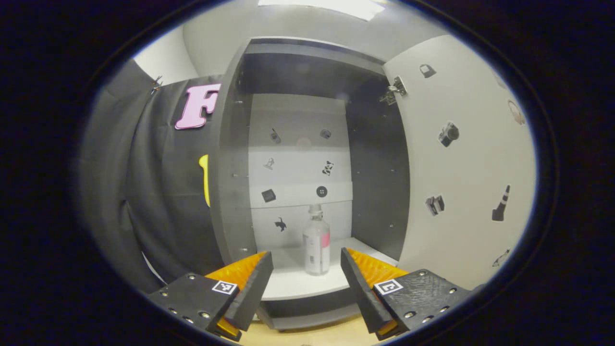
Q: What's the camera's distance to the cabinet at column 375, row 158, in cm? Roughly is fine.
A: 42 cm
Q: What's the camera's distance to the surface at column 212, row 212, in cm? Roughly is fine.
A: 16 cm
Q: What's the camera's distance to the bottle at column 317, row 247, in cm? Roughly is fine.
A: 31 cm
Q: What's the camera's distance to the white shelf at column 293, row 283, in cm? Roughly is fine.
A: 27 cm
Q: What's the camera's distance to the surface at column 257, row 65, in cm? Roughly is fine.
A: 28 cm
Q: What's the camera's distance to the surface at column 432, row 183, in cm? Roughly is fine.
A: 23 cm
